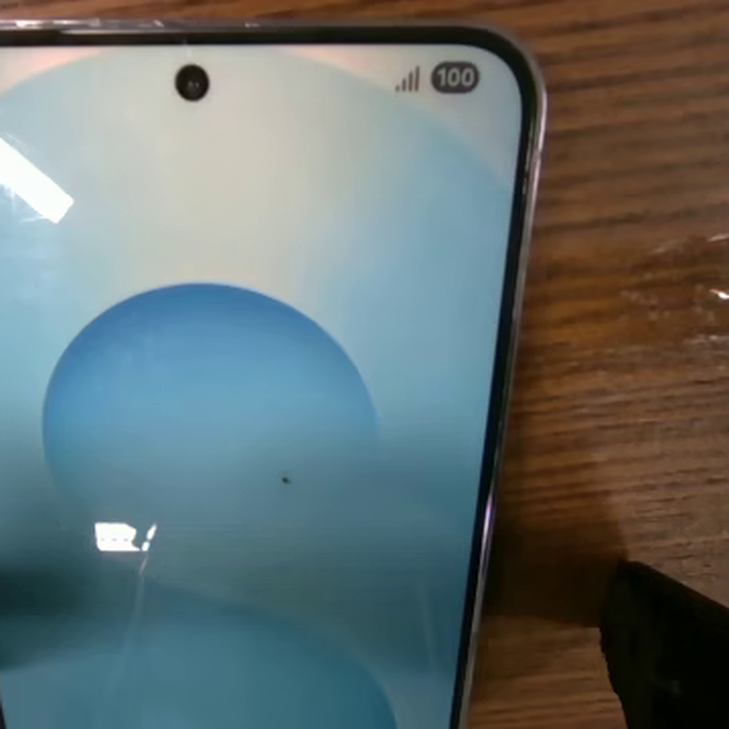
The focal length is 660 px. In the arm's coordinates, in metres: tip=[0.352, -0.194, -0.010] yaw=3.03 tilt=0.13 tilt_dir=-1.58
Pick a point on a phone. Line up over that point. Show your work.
Phone: at (205, 209)
Going straight down, the gripper lands at: (288, 598)
Gap right in the image ≈ -0.009 m
Gap up in the image ≈ 0.055 m
Image right, in the arm's axes = (cos(yaw), sin(yaw)) = (cos(3.03), sin(3.03)) = (-0.994, 0.111)
Image up, in the arm's axes = (-sin(yaw), cos(yaw)) = (-0.111, -0.994)
Move = gap right * image right + gap up * image up = -0.009 * (-0.994, 0.111) + 0.055 * (-0.111, -0.994) = (0.003, -0.056) m
Goal = tip + move = (0.352, -0.194) + (0.003, -0.056) = (0.355, -0.250) m
Length of the move = sqrt(0.003^2 + (-0.056)^2) = 0.056 m
Lined up before the move (within 0.02 m)? 0.056 >= 0.02, so no
